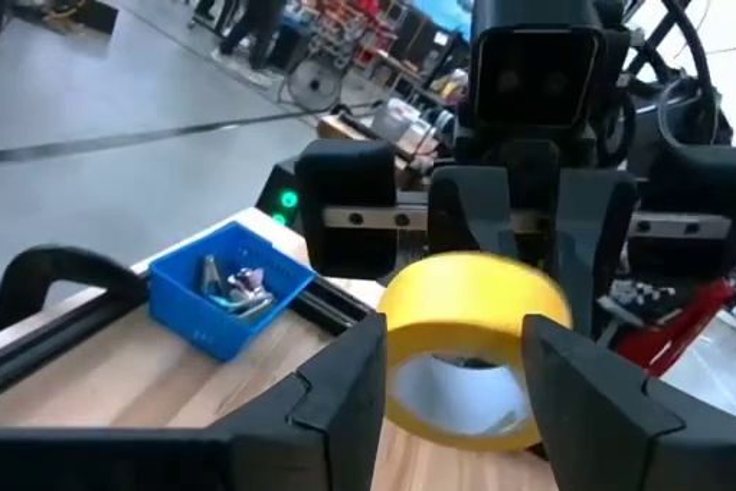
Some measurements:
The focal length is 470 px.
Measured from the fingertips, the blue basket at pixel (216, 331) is 37.3 centimetres away.
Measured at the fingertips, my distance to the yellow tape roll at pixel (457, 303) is 1.0 centimetres.
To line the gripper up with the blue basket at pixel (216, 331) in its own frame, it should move 19.2 centimetres to the left and 15.0 centimetres down.
